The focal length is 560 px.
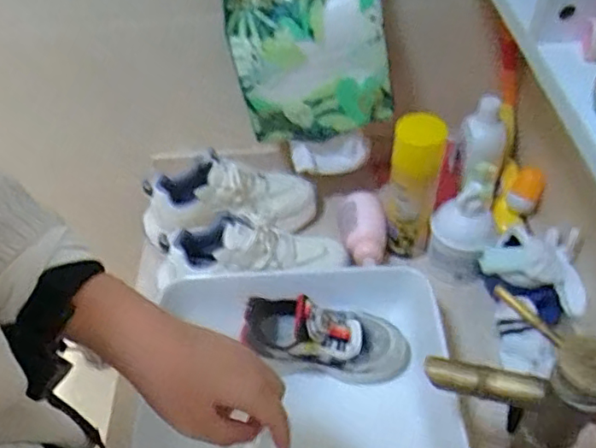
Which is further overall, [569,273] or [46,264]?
[569,273]

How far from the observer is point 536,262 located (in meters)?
0.67

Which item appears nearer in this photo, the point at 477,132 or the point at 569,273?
the point at 569,273

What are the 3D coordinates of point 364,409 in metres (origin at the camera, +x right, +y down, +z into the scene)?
(0.075, 0.211, 0.636)

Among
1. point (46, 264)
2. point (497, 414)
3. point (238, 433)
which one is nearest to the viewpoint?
point (46, 264)

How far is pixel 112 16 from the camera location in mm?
775

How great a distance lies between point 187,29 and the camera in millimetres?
760

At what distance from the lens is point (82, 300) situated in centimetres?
35.7

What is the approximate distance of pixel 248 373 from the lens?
1.289 ft

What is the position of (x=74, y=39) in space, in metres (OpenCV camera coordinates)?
(-0.320, -0.264, 0.801)

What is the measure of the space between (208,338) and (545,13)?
40.5 centimetres

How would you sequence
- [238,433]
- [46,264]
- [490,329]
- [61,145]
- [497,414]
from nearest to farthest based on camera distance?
[46,264], [238,433], [497,414], [490,329], [61,145]

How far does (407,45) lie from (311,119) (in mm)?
296

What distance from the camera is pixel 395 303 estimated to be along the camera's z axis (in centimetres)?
66.8

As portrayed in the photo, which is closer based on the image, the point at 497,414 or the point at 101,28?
the point at 497,414

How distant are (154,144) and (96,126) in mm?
93

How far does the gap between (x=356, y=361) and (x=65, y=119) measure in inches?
22.99

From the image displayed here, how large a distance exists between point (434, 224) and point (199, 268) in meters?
0.32

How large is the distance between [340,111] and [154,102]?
29.6 centimetres

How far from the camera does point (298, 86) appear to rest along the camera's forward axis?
738 mm

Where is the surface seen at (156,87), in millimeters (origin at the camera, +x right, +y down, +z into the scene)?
(-213, -206, 844)

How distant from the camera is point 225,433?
1.305ft

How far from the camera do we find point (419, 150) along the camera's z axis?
26.50 inches
